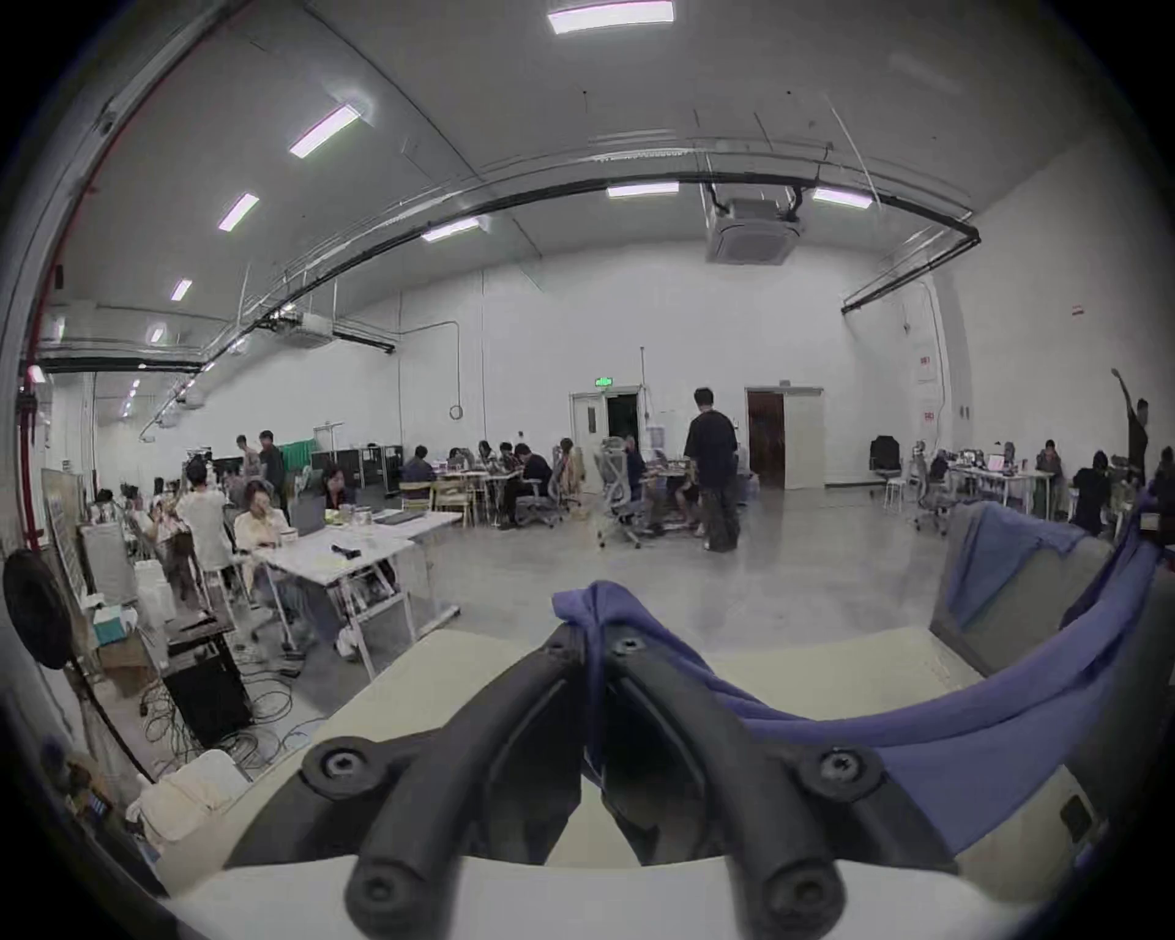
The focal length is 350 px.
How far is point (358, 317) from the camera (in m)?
7.890
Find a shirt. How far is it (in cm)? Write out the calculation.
Pixel: (712, 445)
Opposite edges: (708, 488), (712, 409)
Span in pixels = √((712 − 708)² + (488 − 409)²) = 79 px
Actual span ≈ 77.1 cm
Distance from the camera = focal length × actual span ÷ span in pixels = 350 × 77.1 ÷ 79 = 341.6 cm
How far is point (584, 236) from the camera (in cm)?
609.2
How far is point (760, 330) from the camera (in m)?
6.098
